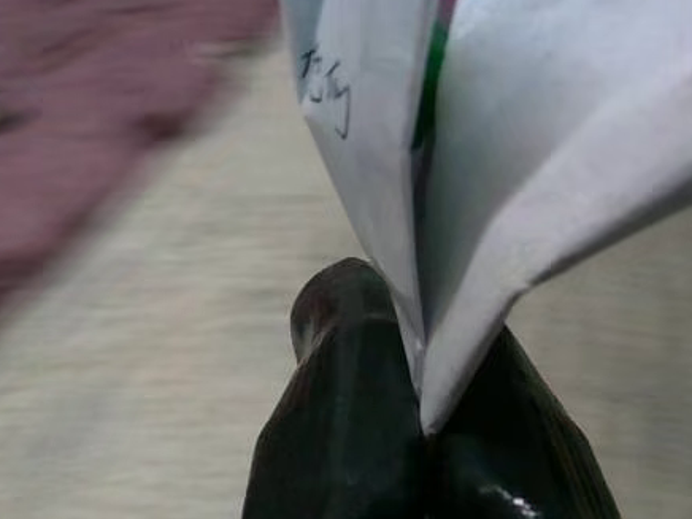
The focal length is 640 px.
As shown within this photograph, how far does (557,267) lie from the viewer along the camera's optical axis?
0.060 meters

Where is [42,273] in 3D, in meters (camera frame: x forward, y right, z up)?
(0.523, -0.245, -0.012)

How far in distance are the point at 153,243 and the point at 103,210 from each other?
0.063 m

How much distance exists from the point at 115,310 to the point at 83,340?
3.5cm

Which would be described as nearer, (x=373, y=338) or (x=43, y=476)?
(x=373, y=338)

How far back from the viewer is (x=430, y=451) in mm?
62

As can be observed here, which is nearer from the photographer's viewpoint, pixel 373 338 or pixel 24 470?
pixel 373 338

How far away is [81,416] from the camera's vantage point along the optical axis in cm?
43.2

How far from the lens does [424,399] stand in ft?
0.205

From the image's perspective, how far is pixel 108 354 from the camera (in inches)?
18.55

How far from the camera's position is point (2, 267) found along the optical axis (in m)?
0.504

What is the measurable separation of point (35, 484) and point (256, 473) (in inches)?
15.69

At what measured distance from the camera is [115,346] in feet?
1.567

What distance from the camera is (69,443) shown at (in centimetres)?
41.7

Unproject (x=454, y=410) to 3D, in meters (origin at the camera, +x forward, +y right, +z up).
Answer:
(0.063, 0.010, -0.015)

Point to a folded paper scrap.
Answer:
(522, 94)

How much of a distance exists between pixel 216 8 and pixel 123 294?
53.7 cm

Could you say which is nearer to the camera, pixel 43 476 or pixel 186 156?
pixel 43 476
